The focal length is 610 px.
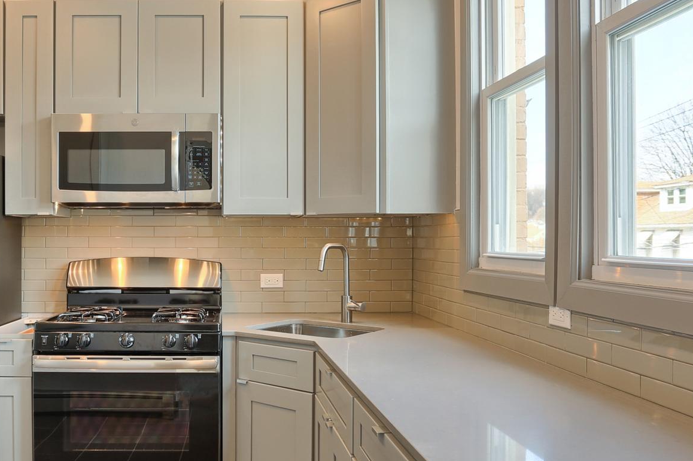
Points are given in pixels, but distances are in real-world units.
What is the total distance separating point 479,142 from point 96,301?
78.1 inches

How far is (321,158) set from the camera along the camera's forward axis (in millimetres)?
2860

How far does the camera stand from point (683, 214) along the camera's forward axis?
156cm

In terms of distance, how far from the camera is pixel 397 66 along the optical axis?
272 cm

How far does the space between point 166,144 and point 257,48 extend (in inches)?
25.0

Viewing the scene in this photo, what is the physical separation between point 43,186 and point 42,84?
1.60ft

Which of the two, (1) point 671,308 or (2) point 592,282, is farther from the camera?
(2) point 592,282

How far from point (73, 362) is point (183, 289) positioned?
749 mm

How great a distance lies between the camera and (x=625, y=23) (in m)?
1.65

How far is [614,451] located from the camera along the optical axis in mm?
1193

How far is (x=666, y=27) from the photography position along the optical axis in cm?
159

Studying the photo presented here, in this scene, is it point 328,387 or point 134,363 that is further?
point 134,363

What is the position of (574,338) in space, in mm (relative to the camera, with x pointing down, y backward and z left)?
(304, -1846, -622)

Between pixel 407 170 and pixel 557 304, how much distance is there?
1.04 metres

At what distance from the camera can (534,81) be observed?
217 centimetres

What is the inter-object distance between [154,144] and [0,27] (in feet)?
3.04

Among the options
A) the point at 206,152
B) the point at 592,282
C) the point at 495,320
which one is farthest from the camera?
the point at 206,152

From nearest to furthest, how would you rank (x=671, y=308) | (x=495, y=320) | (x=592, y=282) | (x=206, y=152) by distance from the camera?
1. (x=671, y=308)
2. (x=592, y=282)
3. (x=495, y=320)
4. (x=206, y=152)

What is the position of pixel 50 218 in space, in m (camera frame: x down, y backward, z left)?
(-0.06, -3.00, 1.57)

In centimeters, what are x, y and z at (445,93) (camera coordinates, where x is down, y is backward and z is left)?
(-60, -277, -41)

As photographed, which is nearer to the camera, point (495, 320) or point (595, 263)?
point (595, 263)

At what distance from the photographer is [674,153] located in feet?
5.17

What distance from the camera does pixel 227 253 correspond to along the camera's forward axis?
315 centimetres
